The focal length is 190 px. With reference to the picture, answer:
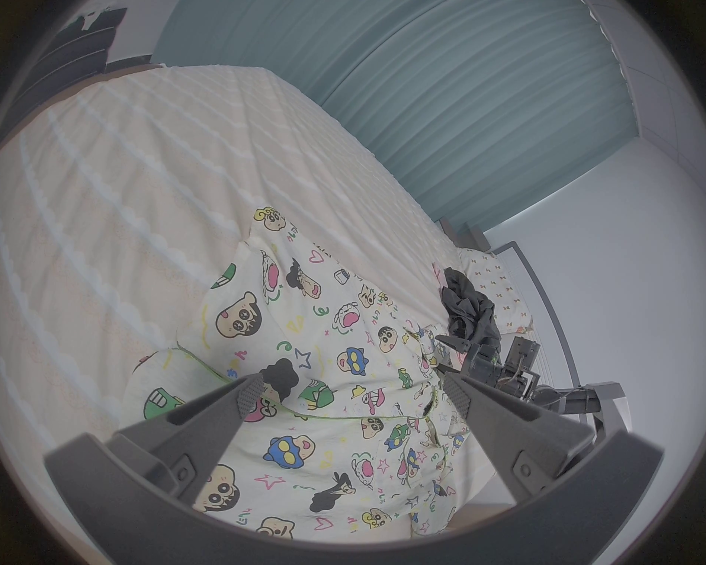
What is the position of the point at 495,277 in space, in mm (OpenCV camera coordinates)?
(992, -33, 1158)

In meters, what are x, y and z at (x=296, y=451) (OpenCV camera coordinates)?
(-0.056, 0.168, 0.150)

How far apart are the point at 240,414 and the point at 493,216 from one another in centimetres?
202.3

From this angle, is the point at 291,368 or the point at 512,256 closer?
the point at 291,368

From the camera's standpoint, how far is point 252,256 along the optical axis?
200 millimetres

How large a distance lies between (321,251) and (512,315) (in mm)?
1241

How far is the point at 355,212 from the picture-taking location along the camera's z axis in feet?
1.542

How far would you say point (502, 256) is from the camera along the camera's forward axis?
1.312 metres

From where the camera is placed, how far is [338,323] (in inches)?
10.49

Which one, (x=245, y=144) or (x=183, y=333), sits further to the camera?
(x=245, y=144)

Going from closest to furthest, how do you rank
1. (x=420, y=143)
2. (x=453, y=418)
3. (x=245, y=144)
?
(x=245, y=144), (x=453, y=418), (x=420, y=143)

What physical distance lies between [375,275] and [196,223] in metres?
0.330

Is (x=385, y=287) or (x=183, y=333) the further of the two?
(x=385, y=287)

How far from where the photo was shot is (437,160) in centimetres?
118.3

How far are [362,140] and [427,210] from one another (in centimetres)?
76.9

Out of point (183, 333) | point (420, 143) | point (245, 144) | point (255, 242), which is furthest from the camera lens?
point (420, 143)

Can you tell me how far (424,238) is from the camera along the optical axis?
832 millimetres

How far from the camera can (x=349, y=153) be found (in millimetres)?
691

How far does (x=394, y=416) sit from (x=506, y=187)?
1814 mm

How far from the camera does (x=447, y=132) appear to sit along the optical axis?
3.327 feet

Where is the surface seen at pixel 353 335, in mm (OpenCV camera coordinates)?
(0, 78, 279)

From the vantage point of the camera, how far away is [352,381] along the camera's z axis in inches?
9.48

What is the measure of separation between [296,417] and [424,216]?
46.68 inches
